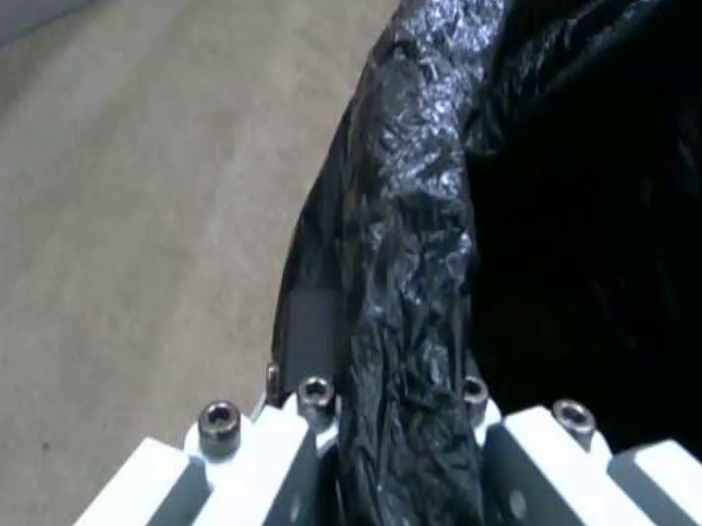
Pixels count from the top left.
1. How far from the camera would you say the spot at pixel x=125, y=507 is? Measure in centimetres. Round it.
7 centimetres
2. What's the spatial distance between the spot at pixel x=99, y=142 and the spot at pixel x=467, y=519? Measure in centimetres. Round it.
74 centimetres
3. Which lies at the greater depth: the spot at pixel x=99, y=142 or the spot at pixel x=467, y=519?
the spot at pixel x=99, y=142
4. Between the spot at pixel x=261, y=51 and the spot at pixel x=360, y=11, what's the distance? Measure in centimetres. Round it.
41 centimetres
